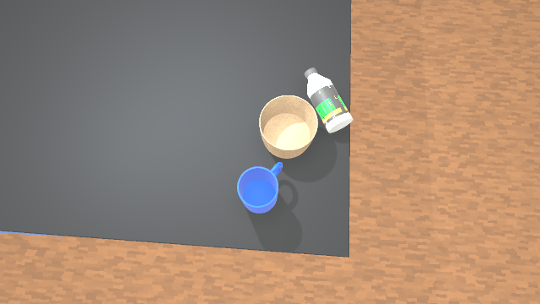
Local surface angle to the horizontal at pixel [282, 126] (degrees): 0
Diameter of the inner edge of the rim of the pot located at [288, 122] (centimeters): 12.1
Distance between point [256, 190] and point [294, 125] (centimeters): 17.9
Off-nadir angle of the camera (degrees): 16
